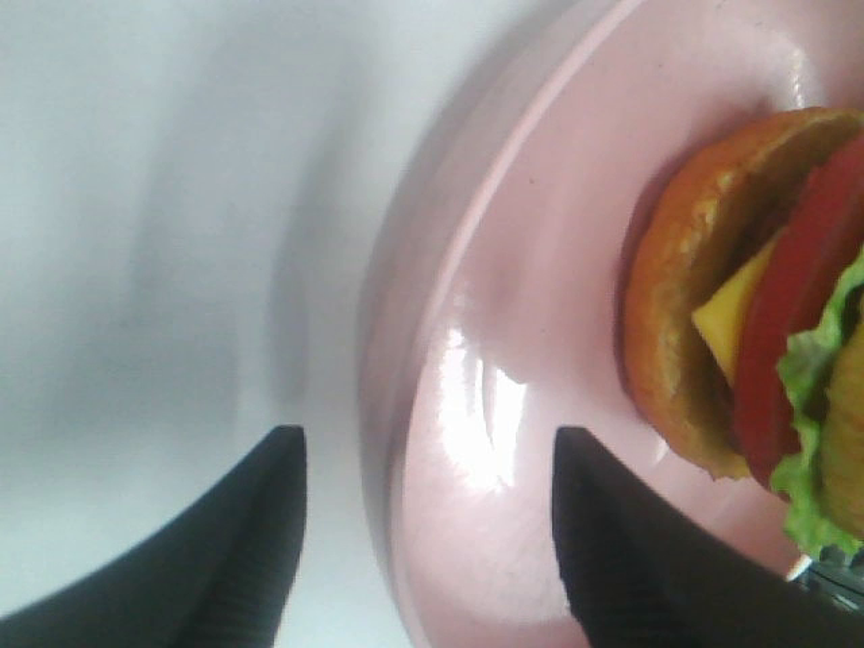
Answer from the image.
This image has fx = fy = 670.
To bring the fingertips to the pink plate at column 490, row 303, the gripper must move 2 centimetres to the right, 1 centimetre up and 5 centimetres forward.
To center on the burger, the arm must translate right.
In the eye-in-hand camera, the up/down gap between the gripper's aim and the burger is 1 centimetre up.
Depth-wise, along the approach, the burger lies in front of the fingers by 4 centimetres.
